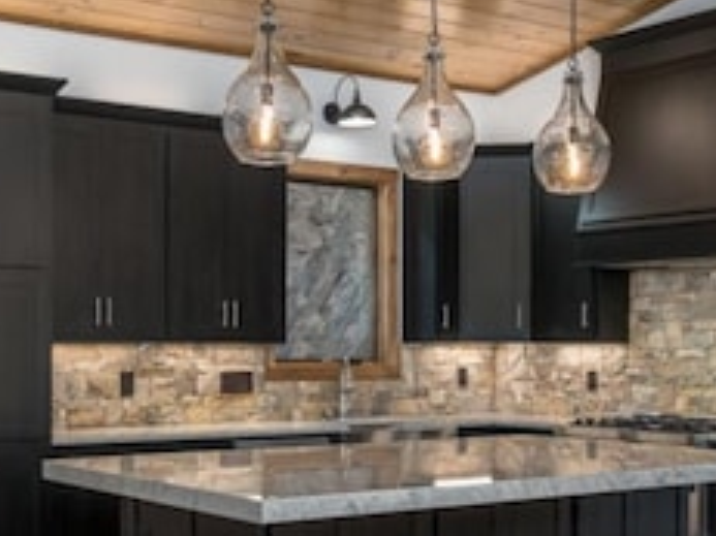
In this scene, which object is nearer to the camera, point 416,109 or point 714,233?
point 416,109

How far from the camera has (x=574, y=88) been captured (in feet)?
14.5

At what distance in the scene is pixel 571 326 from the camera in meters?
7.51

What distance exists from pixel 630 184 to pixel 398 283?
1526mm

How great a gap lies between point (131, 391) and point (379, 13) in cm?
239

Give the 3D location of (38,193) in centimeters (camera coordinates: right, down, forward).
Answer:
(-147, -34, 585)

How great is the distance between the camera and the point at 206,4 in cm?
652

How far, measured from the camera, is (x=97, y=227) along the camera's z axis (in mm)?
6332

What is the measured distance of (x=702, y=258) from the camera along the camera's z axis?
6.69m

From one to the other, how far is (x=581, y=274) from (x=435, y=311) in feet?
2.91

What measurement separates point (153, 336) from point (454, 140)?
2.74 m

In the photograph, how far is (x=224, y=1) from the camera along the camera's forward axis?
6.52 m

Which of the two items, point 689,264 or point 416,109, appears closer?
point 416,109

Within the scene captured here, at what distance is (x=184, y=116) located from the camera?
6645 mm

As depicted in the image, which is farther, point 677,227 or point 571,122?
point 677,227

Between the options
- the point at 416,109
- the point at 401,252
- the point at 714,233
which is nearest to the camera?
the point at 416,109

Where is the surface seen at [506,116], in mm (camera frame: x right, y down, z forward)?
(912, -938, 8204)

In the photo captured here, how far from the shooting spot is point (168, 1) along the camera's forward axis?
252 inches

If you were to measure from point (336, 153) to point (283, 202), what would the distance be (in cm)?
70

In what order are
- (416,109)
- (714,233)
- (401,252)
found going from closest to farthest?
(416,109), (714,233), (401,252)

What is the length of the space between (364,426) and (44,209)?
225 cm

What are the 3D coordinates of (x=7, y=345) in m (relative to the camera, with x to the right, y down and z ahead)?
(-1.58, 0.35, 5.71)

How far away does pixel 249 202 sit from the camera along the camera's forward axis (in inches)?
272
